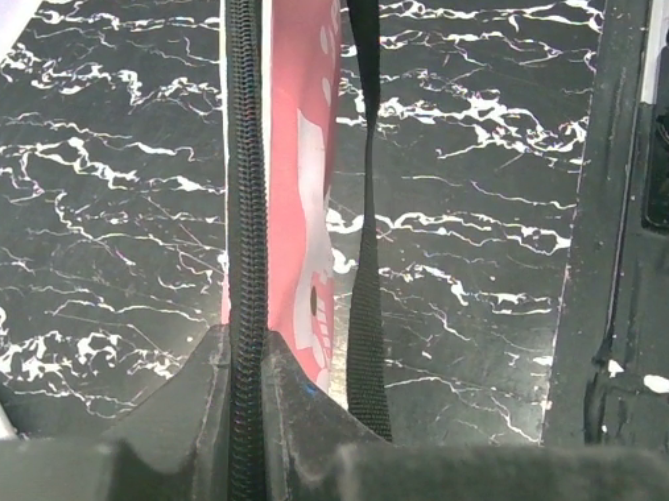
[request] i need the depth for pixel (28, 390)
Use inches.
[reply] 19.1 inches
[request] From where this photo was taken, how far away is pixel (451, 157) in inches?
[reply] 21.9 inches
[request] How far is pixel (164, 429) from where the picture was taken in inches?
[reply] 3.1 inches
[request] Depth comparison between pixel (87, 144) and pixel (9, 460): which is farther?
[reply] Pixel (87, 144)
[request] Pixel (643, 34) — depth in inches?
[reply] 23.7 inches
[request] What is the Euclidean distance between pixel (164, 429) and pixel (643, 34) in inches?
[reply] 25.8 inches
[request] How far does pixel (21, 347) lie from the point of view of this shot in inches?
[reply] 20.0 inches
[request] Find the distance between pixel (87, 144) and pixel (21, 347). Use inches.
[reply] 9.6 inches
